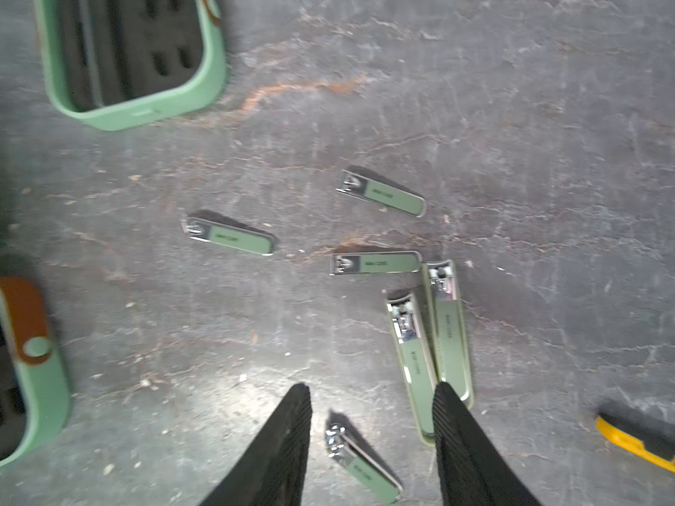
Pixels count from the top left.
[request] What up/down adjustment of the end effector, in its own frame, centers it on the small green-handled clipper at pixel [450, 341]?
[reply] 3.8 centimetres down.
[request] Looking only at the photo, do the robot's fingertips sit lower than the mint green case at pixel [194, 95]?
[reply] Yes.
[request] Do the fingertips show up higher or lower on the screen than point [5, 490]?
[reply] Higher.
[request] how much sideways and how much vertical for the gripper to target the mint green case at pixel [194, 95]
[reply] 11.7 centimetres left / 8.7 centimetres up.
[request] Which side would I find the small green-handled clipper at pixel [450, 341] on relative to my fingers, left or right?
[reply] Right.
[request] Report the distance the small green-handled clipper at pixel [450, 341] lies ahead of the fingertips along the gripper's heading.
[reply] About 6.9 centimetres.
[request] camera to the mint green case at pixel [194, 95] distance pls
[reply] About 18.4 centimetres.
